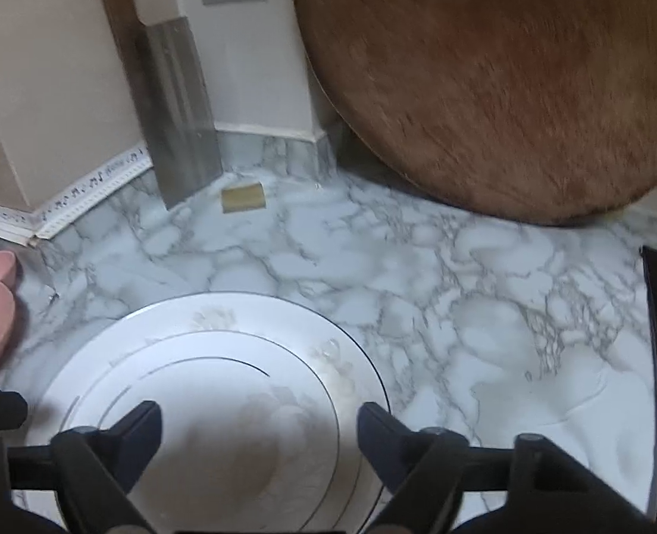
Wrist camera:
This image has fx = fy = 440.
Camera distance of pixel (x=508, y=339) (cm)? Answer: 29.8 cm
Is it pixel (x=50, y=15) or pixel (x=249, y=518) that's farther from the camera? Answer: pixel (x=50, y=15)
distance pixel (x=508, y=339) and pixel (x=50, y=15)
(in cm) Answer: 44.3 cm
Tell me the distance between the camera and pixel (x=550, y=104). (in cm) Answer: 32.6 cm
From pixel (x=249, y=518), how far is pixel (x=550, y=104) (cm)? Answer: 37.2 cm
